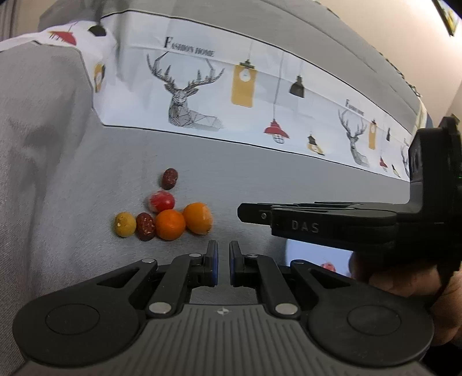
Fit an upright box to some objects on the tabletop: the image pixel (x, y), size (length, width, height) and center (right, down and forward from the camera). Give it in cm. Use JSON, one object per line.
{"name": "small yellow fruit", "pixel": [125, 225], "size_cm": [2.3, 2.3, 2.3], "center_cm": [-11.9, 4.4, 22.1]}
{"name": "brown dried date", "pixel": [145, 229], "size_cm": [2.7, 2.1, 1.8], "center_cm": [-10.0, 4.6, 23.2]}
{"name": "orange fruit", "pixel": [170, 224], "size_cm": [3.4, 3.0, 2.6], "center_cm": [-7.2, 4.6, 24.3]}
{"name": "orange fruit", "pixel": [198, 218], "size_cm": [3.8, 2.9, 2.9], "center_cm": [-4.1, 4.1, 26.3]}

